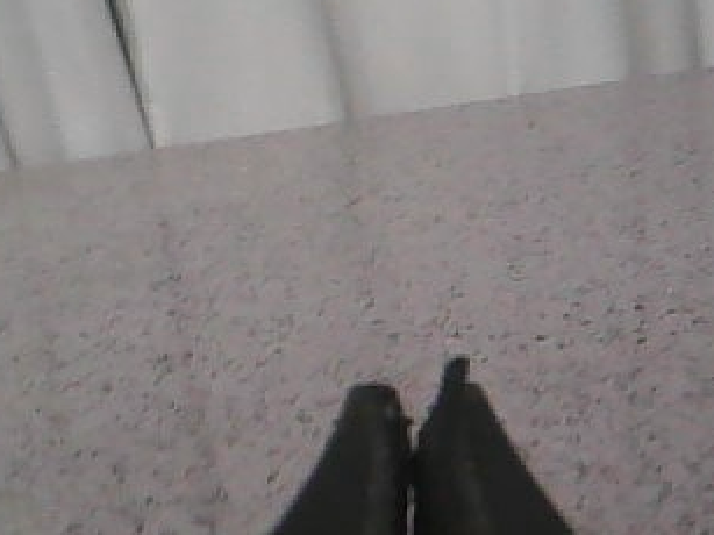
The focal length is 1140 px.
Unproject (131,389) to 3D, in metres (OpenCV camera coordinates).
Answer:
(-0.072, 0.039, 0.381)

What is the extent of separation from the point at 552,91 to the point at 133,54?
22.2 centimetres

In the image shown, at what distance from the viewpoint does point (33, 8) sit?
57.7 cm

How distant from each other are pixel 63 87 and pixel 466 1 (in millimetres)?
213

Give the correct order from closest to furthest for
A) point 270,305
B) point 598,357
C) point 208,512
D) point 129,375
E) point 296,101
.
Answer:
point 208,512, point 598,357, point 129,375, point 270,305, point 296,101

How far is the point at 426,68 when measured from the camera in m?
0.612

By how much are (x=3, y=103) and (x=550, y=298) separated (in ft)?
1.108

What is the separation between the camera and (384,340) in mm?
385

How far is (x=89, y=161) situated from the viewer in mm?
606

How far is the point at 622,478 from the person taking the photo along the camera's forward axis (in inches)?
11.73

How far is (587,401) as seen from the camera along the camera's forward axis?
33.3 centimetres

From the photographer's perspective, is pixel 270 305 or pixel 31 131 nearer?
pixel 270 305

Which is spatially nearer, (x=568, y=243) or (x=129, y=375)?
(x=129, y=375)

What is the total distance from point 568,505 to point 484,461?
0.205 metres

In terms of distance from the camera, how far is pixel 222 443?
0.344 metres

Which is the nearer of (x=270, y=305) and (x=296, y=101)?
(x=270, y=305)

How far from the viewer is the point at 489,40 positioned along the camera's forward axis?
597 millimetres

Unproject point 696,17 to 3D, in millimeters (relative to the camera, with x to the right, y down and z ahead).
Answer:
(185, -135, 606)

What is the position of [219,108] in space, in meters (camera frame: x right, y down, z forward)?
(-0.072, -0.084, 0.602)

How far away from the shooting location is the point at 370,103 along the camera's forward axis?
627mm

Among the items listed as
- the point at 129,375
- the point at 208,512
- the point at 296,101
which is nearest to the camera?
the point at 208,512

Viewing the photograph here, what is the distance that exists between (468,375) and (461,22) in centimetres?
28.8

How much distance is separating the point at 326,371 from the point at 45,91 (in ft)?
0.980
